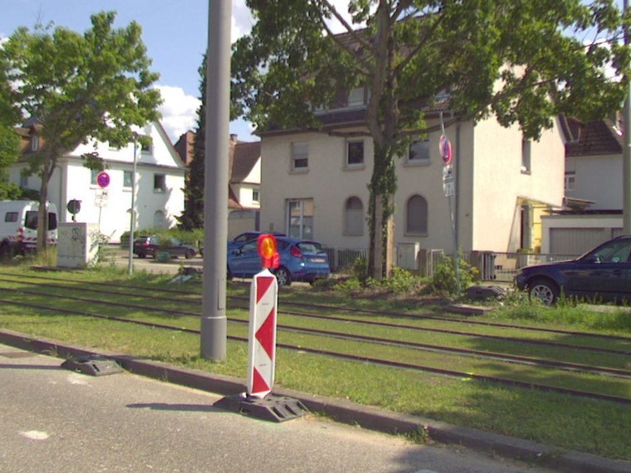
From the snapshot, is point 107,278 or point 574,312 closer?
point 574,312

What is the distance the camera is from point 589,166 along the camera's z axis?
1625 inches

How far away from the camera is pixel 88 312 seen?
12.9m

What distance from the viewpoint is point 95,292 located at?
17.3 meters

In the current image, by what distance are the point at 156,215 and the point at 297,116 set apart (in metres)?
36.2

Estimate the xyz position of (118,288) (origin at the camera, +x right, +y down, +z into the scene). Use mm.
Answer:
(-5456, 1399, 19012)

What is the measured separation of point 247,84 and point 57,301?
8.01 m

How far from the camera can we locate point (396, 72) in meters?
17.9

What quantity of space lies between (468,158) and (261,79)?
11.0 metres

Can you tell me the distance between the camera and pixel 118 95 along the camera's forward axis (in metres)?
30.0

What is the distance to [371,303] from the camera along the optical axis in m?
15.3

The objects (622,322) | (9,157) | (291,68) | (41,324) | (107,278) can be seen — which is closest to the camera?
(41,324)

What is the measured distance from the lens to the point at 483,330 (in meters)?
11.5

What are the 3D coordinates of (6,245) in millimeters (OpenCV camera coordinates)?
(-13759, 361, 30334)

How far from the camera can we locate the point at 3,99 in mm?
26975

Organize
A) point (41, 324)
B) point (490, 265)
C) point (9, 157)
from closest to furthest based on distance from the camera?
point (41, 324)
point (490, 265)
point (9, 157)

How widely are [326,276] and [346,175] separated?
509 inches

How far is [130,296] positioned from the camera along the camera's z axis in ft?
54.0

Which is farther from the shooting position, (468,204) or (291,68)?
(468,204)

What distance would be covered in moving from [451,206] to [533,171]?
644cm

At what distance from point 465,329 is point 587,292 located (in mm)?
4019

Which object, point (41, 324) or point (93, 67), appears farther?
point (93, 67)

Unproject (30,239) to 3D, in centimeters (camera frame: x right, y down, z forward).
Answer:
(-1243, 14, 2966)
